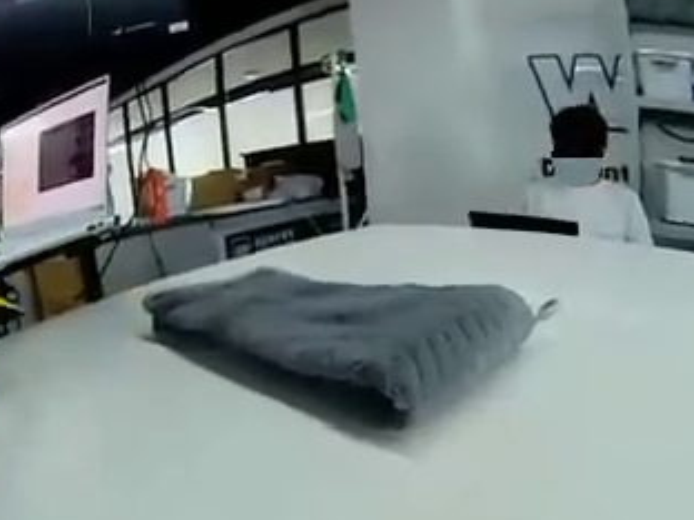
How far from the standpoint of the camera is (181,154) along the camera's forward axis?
16.322 ft

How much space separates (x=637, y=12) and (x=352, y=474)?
8.406ft

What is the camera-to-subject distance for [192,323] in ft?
1.397

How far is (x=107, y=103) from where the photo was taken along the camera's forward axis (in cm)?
66.7

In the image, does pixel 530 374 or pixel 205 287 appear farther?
pixel 205 287

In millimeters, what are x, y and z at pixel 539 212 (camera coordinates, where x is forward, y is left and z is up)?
(1590, -687, 195)

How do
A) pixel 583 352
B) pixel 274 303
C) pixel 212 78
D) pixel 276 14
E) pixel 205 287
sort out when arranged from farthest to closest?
pixel 212 78
pixel 276 14
pixel 205 287
pixel 274 303
pixel 583 352

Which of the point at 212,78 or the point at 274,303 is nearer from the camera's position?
the point at 274,303

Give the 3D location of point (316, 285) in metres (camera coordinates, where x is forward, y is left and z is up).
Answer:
(0.484, 0.031, -0.026)

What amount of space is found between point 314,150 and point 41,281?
84.15 inches

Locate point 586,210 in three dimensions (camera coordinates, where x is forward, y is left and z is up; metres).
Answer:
(1.486, -0.827, 0.208)

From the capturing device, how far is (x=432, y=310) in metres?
0.353

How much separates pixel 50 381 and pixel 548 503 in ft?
1.492

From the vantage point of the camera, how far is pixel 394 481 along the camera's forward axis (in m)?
0.220

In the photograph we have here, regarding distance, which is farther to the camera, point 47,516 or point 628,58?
point 628,58

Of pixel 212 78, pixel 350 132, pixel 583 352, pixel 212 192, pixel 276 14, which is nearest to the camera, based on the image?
pixel 583 352

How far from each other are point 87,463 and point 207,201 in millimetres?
2903

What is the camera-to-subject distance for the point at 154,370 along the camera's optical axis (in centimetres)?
40.1

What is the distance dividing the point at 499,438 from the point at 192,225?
2130mm

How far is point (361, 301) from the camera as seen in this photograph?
1.341ft

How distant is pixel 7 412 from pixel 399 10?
2.991 metres

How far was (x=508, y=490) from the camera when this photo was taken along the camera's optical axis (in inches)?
7.94

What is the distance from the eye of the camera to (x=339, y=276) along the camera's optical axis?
26.83 inches
